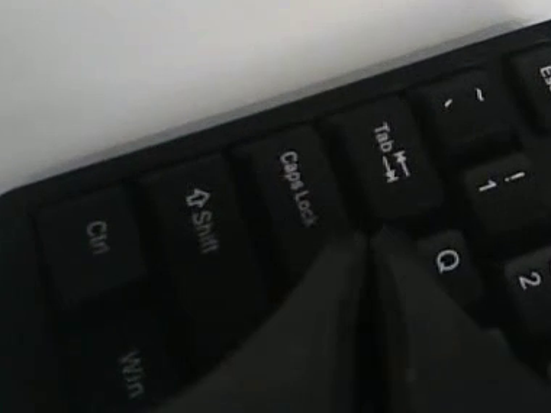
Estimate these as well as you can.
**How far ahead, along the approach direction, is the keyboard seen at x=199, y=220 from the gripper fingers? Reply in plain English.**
19 mm.

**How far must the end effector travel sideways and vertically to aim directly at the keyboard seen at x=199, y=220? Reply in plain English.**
Just 31 mm left and 9 mm up.

